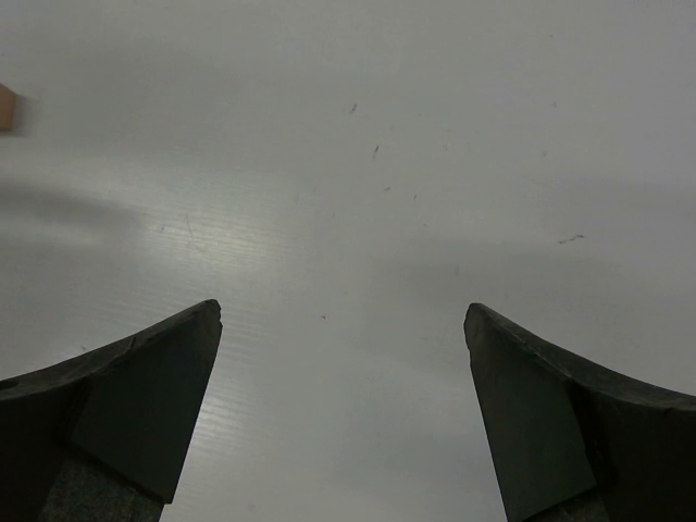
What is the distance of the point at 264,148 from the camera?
30.2cm

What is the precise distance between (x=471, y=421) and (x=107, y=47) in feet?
1.22

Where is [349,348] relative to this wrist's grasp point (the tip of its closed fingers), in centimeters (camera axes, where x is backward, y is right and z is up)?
(-13.4, 0.1, -4.1)

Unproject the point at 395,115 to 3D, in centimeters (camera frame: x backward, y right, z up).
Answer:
(-30.5, 2.7, 10.2)

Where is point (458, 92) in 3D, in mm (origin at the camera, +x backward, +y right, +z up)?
(-307, 73, 120)

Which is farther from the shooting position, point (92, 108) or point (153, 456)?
point (92, 108)

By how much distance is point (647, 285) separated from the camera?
289 millimetres

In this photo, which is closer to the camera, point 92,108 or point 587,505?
point 587,505

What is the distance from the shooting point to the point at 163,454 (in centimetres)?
10.7

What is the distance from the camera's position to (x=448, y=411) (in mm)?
278

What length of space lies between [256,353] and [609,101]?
30.7 centimetres

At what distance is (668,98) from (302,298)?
299 millimetres

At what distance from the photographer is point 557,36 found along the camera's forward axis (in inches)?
12.33

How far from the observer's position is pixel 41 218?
29.6 cm

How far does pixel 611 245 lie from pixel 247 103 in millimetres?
275

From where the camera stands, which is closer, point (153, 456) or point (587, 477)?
point (587, 477)

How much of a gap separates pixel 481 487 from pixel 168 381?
23.6 cm

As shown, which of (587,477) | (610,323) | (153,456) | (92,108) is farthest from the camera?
(92,108)

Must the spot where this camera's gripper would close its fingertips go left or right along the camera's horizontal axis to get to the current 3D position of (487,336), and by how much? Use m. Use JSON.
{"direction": "right", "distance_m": 0.043}

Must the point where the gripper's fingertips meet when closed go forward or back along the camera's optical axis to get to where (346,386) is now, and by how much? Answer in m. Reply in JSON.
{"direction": "forward", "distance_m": 0.131}

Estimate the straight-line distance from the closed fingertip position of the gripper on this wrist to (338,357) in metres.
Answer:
0.14

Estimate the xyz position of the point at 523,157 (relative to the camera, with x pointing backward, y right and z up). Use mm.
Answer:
(-301, 118, 72)

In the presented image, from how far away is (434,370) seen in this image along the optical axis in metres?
0.28

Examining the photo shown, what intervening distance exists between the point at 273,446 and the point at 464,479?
0.409ft

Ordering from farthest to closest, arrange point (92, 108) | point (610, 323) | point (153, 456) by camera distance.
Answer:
point (92, 108) > point (610, 323) > point (153, 456)

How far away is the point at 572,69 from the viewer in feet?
1.02

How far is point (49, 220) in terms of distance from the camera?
0.30 m
